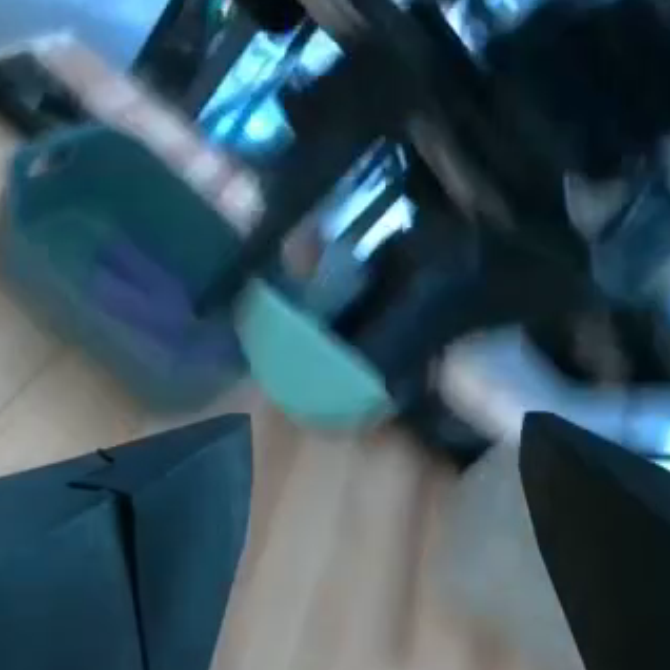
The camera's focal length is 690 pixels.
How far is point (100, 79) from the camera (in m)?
0.667
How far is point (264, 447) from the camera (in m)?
0.503
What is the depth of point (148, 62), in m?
2.456
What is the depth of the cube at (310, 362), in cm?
16.7
